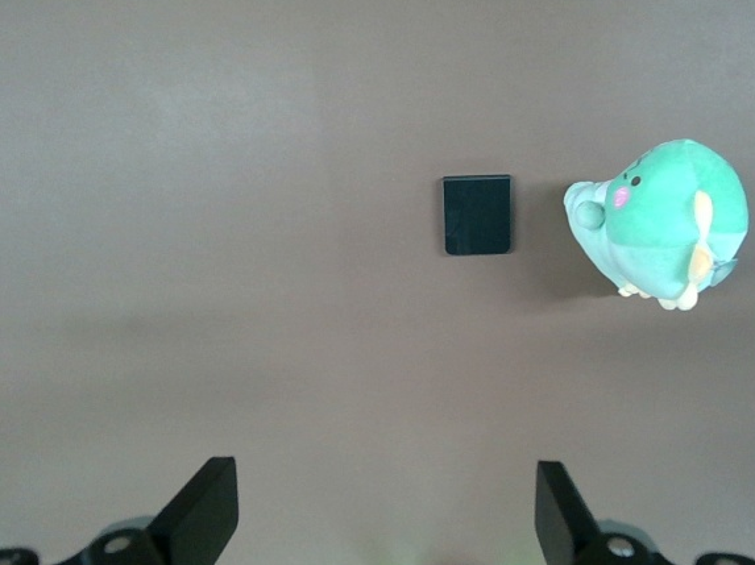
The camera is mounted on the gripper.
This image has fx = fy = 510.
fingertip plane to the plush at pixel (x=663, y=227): 22 centimetres
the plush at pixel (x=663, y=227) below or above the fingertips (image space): above
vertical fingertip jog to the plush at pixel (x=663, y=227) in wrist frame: up by 8 centimetres
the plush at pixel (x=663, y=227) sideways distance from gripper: right by 19 centimetres
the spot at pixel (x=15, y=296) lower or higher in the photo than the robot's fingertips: higher
